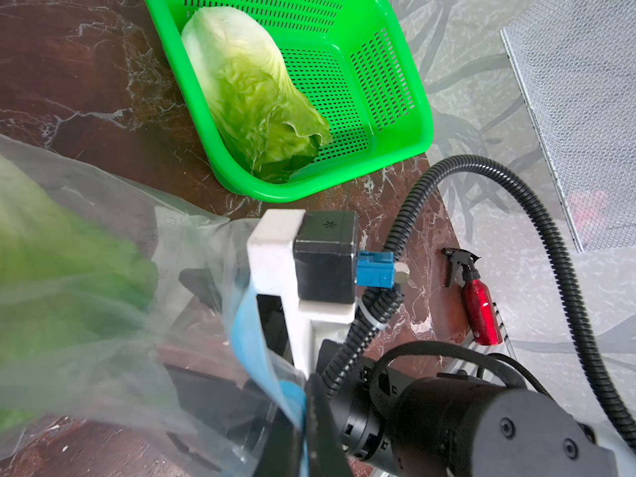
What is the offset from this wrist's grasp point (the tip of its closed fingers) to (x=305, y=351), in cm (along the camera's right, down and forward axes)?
(-0.3, 0.2, 3.6)

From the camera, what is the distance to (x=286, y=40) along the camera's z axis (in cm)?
40.5

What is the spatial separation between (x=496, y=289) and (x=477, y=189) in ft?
0.736

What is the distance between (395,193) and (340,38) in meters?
0.270

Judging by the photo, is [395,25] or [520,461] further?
[395,25]

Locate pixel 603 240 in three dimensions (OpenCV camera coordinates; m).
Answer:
(0.434, 0.003, 0.426)

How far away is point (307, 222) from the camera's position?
0.376 feet

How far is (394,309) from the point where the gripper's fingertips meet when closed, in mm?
54

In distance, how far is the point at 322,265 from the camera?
105 millimetres

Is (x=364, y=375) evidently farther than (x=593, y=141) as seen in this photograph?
No

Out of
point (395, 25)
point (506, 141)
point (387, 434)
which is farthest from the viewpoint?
point (506, 141)

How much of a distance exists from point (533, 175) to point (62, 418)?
73.9 cm

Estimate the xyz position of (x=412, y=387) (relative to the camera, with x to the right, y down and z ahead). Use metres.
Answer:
(0.053, 0.080, 0.155)

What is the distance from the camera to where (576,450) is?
4.30 inches

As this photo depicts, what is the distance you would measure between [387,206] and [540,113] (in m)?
0.253

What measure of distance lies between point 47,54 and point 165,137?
0.368ft

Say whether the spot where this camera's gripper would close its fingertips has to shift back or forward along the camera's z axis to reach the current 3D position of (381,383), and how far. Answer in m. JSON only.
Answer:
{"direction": "forward", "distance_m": 0.079}

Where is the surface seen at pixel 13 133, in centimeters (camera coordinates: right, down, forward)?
(-25.4, -8.2, 21.2)

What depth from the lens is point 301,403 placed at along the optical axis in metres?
0.080

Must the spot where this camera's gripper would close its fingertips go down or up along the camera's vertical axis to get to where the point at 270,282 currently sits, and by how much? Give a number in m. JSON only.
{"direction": "up", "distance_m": 0.033}

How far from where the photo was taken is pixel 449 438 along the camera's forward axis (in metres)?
0.111

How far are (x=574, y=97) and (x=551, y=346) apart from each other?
46.5cm

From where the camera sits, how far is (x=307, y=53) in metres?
0.429

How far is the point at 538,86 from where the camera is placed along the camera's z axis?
1.533ft

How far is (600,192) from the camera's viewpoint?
435mm

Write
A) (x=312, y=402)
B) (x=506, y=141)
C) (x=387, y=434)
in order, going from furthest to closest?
(x=506, y=141) > (x=387, y=434) > (x=312, y=402)

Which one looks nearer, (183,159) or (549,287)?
(183,159)
